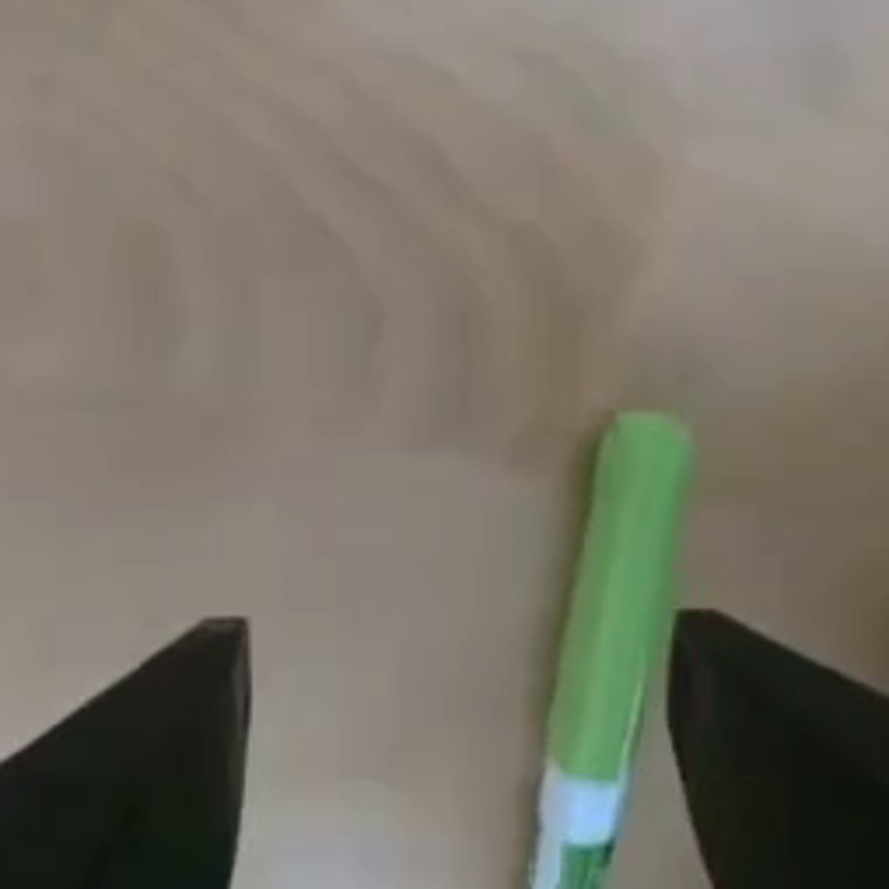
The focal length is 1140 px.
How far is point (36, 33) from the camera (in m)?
0.118
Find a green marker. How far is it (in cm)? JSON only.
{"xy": [642, 470], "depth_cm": 15.7}
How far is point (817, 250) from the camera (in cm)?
15.7
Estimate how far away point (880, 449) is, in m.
0.174
